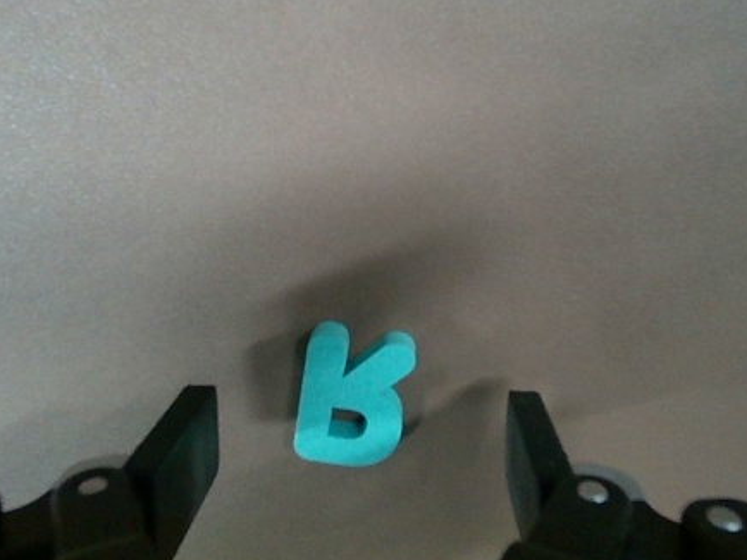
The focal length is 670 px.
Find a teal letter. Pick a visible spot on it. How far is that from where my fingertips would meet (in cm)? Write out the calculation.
Where the fingertips would meet: at (361, 437), depth ≈ 16.4 cm
Teal letter: at (357, 388), depth ≈ 15.7 cm
Ahead = object depth - fingertip depth = 15.7 - 16.4 = -0.7 cm
Right of the fingertips ≈ 0.0 cm
Down from the fingertips ≈ -1.4 cm
Distance = √(ahead² + right² + down²) = √((-0.7)² + 0.0² + (-1.4)²) = 1.6 cm
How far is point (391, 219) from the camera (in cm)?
15.5
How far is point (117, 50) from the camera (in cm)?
14.5
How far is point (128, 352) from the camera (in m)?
0.161
